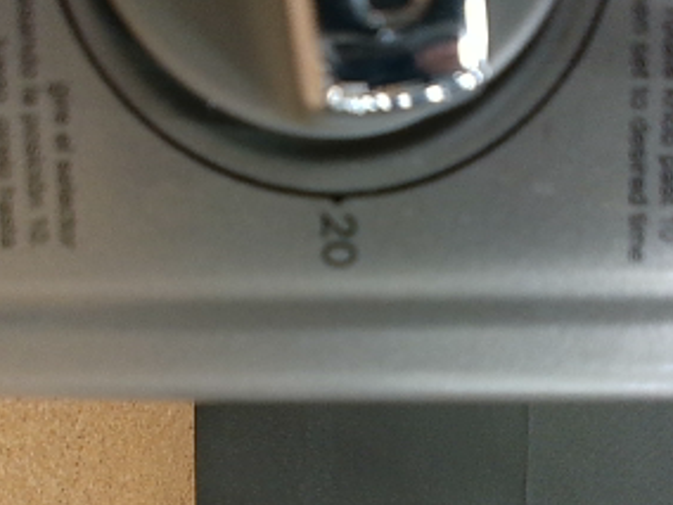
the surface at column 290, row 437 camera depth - 43 cm
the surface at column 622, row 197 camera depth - 6 cm
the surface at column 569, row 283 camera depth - 6 cm
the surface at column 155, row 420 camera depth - 36 cm
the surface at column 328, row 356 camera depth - 6 cm
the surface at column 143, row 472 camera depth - 35 cm
